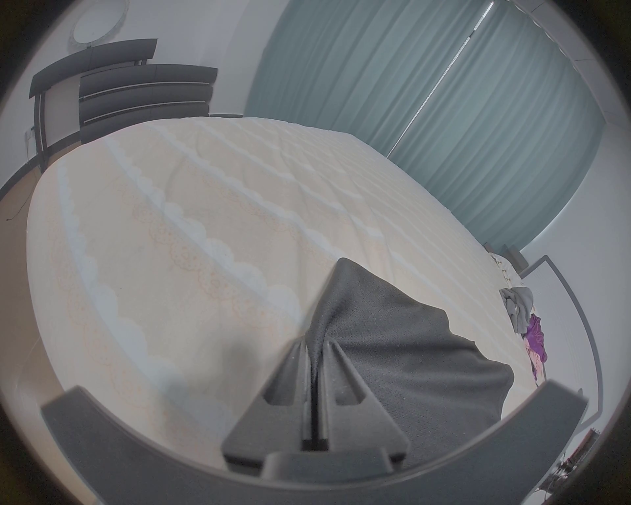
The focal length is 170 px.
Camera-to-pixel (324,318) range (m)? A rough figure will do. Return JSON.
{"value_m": 0.10}
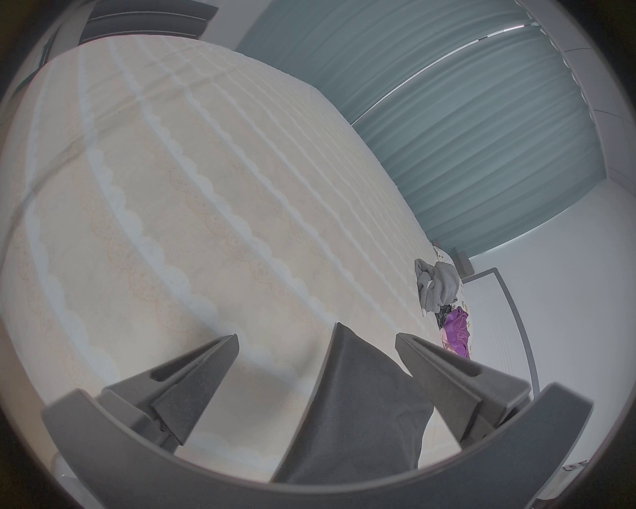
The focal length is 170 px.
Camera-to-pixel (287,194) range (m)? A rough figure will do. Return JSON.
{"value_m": 0.22}
